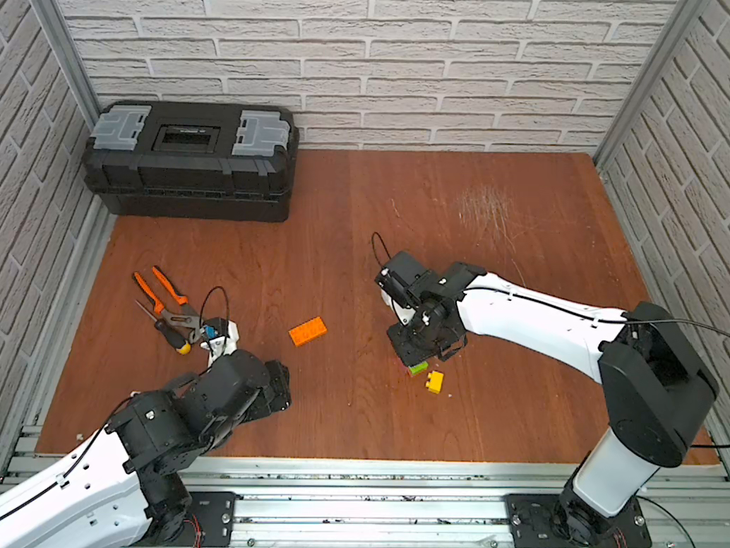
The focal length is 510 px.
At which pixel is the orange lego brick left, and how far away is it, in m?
(314, 328), 0.943 m
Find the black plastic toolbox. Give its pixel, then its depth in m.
(195, 159), 0.984 m
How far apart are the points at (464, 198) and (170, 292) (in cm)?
66.4
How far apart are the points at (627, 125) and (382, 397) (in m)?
0.820
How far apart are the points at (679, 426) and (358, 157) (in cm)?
87.8
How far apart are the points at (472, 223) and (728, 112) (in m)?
0.483
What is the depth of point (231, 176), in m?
0.983
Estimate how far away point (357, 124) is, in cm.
120.2
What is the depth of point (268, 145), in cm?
100.2
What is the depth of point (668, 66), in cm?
102.7
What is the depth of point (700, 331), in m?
0.937
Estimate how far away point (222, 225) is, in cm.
110.0
